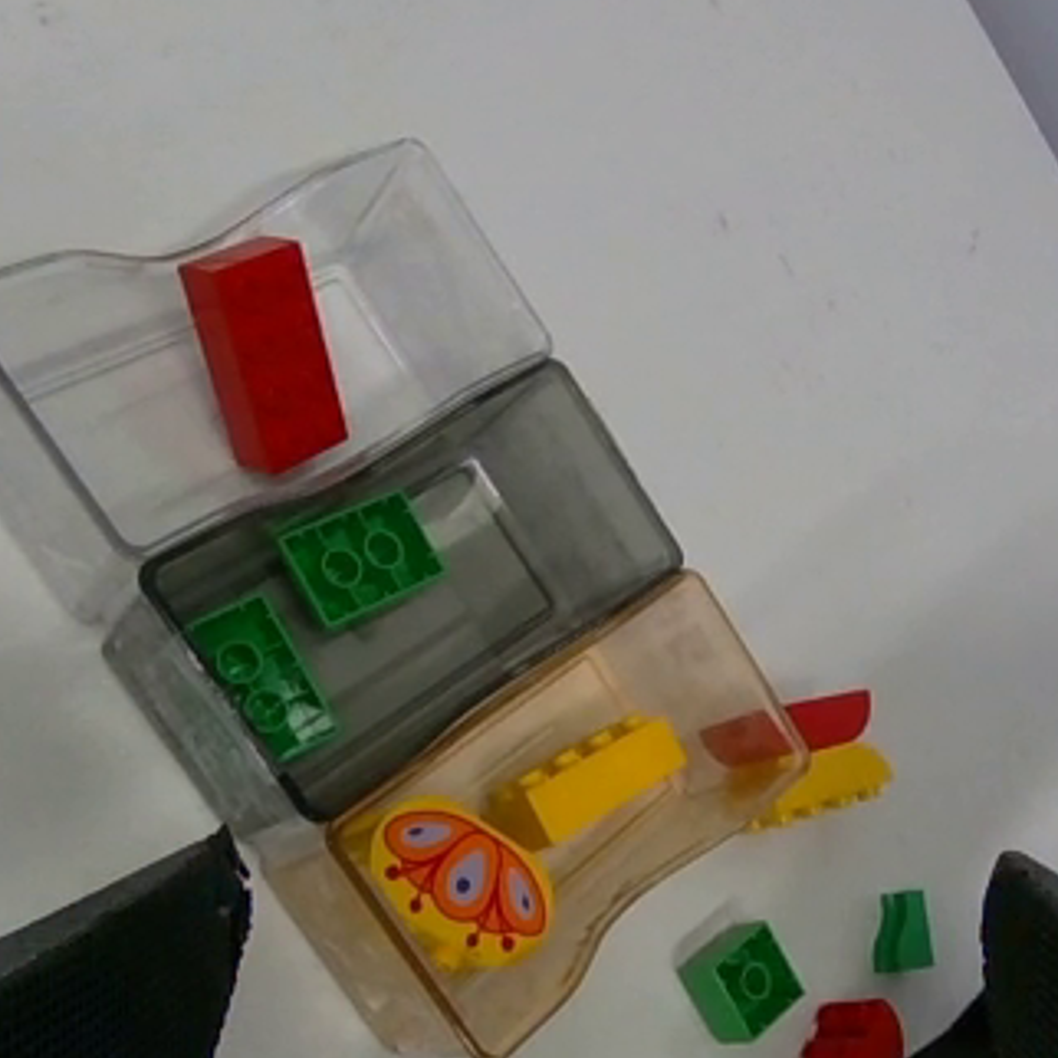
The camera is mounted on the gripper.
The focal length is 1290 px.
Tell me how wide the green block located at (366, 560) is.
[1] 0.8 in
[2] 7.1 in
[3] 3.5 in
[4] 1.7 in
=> 4
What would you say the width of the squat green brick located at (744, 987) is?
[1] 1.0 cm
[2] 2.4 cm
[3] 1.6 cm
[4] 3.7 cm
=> 4
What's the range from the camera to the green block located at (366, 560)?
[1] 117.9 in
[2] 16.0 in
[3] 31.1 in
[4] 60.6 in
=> 2
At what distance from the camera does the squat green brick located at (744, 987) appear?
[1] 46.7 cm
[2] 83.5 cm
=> 1
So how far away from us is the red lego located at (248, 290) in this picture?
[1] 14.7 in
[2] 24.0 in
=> 1
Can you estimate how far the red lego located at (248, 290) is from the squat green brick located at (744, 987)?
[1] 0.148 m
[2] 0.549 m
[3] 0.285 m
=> 3
